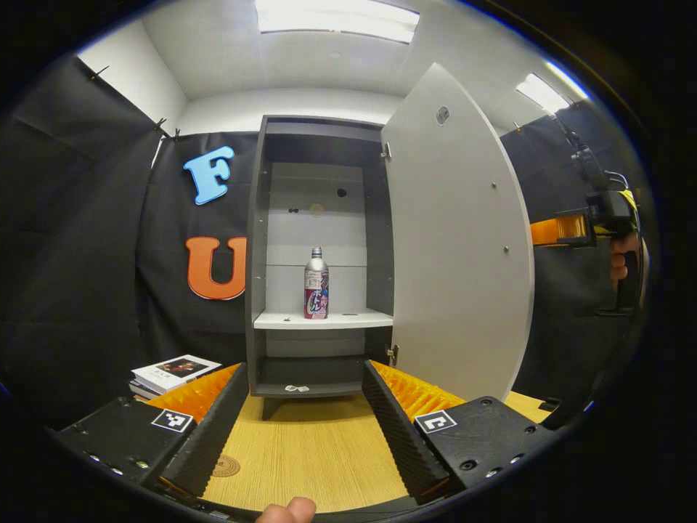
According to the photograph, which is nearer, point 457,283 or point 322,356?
point 457,283

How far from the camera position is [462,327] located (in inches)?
13.75

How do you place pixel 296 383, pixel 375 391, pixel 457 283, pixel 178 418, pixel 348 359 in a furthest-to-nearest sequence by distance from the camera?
pixel 348 359 → pixel 296 383 → pixel 457 283 → pixel 375 391 → pixel 178 418

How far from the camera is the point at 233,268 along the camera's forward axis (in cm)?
91.6

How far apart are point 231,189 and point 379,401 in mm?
1122

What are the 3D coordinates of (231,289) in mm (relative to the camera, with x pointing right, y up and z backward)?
(-500, -138, -900)

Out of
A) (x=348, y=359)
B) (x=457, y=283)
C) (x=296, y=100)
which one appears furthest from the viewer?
(x=296, y=100)

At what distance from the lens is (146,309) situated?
2.409 ft

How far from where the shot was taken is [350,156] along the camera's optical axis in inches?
29.92

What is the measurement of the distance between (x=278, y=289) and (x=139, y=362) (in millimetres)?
779

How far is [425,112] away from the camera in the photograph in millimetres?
387

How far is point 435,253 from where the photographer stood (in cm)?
43.6

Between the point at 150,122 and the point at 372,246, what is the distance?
123.3 cm

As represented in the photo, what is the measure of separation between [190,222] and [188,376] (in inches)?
29.80

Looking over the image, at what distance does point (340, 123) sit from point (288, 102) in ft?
4.331

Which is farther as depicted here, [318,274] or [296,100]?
[296,100]

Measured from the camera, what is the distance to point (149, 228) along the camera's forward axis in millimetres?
750

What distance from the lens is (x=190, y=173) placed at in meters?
0.876

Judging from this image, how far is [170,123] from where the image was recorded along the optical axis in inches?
43.58

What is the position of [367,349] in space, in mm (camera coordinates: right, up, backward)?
(79, -362, -791)

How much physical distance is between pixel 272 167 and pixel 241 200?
28.6 centimetres

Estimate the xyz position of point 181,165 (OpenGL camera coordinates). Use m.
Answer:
(-0.824, 0.572, -0.857)

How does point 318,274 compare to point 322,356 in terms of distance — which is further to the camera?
point 322,356
